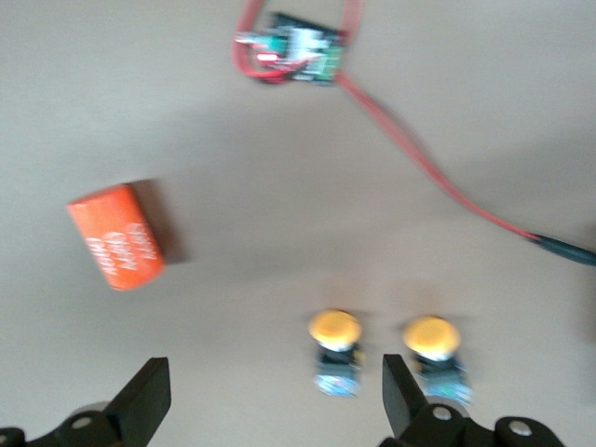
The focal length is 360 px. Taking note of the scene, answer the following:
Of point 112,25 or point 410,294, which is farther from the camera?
point 410,294

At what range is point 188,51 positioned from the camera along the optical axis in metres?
0.255

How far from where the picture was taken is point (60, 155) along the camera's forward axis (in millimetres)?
309

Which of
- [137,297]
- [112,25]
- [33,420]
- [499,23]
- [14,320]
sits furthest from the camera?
[33,420]

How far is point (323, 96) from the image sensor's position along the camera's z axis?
0.253m

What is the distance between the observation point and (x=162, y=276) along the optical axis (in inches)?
13.65

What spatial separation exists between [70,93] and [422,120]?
0.271 meters

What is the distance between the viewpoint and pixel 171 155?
0.291 m

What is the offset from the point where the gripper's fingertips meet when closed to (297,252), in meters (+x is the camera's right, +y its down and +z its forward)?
(0.007, -0.041, 0.146)

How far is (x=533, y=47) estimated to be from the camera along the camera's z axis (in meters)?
0.221

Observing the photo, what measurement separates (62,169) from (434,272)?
1.089 feet

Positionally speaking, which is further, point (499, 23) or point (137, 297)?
point (137, 297)

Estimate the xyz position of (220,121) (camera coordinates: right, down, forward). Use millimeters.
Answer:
(-61, -80, 273)

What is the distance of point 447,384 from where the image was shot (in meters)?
0.306

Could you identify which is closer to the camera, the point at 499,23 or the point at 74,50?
the point at 499,23

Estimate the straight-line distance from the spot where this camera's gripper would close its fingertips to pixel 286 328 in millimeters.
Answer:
187

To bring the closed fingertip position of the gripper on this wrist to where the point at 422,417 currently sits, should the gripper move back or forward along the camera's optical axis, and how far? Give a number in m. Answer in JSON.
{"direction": "back", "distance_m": 0.060}

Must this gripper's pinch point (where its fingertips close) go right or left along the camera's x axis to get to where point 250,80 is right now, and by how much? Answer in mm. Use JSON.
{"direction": "left", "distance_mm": 26}

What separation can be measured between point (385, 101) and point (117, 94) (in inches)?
7.97

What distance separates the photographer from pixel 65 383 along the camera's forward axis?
0.441 meters

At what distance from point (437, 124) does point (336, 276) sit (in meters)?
0.145

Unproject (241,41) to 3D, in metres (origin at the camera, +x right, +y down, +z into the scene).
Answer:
(-0.040, -0.125, 0.240)

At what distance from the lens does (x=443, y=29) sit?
225mm

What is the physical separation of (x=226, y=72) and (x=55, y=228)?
23.2 centimetres

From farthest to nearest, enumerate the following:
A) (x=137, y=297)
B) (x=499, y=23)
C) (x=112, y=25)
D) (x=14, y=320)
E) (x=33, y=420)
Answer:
(x=33, y=420), (x=14, y=320), (x=137, y=297), (x=112, y=25), (x=499, y=23)

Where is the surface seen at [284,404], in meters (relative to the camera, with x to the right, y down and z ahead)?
(-0.018, 0.194, 0.392)

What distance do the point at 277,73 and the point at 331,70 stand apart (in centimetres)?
3.7
